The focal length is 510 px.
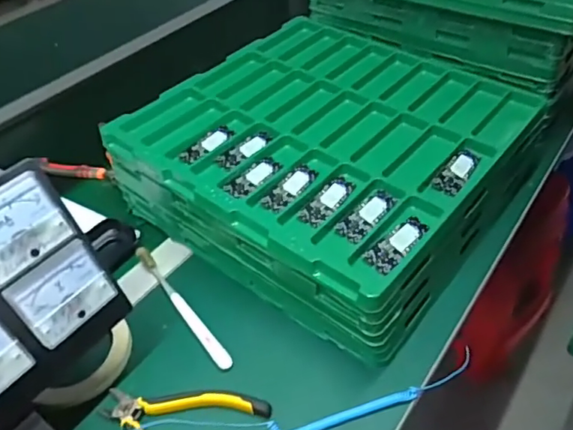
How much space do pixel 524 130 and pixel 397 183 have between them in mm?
178

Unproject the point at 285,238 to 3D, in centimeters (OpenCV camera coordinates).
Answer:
(-0.1, 2.2, 47.6)

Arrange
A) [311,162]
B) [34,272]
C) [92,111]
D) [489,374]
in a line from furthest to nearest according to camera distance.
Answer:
[489,374]
[92,111]
[311,162]
[34,272]

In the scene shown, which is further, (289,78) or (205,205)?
(289,78)

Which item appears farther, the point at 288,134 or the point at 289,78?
the point at 289,78

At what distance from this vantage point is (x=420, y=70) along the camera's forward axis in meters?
0.704

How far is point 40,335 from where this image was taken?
392 millimetres

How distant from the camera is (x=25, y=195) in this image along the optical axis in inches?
14.81

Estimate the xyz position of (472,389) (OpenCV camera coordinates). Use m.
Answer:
(0.495, 0.464, 1.344)

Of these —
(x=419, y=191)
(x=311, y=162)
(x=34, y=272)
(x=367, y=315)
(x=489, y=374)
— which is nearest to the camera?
(x=34, y=272)

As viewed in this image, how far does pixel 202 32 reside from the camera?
119.1 centimetres

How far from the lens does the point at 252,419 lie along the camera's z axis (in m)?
0.464

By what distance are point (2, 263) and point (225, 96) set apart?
1.243 ft

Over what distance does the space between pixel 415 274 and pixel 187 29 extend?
2.958 ft

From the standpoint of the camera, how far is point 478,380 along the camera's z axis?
1352 mm

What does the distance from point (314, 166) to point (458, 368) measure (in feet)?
0.898

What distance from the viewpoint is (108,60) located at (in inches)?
42.52

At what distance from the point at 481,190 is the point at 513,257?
0.812m

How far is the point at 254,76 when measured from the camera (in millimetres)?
706

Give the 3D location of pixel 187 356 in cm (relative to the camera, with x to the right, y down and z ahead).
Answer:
(-10.2, 14.7, 54.1)

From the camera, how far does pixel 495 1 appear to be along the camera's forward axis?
2.123ft

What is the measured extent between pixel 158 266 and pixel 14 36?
105.5 centimetres
